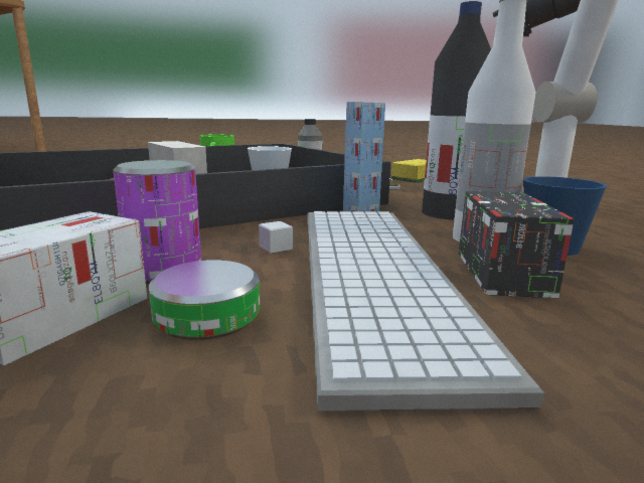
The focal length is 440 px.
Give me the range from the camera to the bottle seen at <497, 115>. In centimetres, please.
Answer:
50.9 centimeters
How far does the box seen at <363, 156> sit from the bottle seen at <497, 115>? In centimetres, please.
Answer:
21.4 centimeters
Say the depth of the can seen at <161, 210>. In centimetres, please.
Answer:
40.2 centimeters
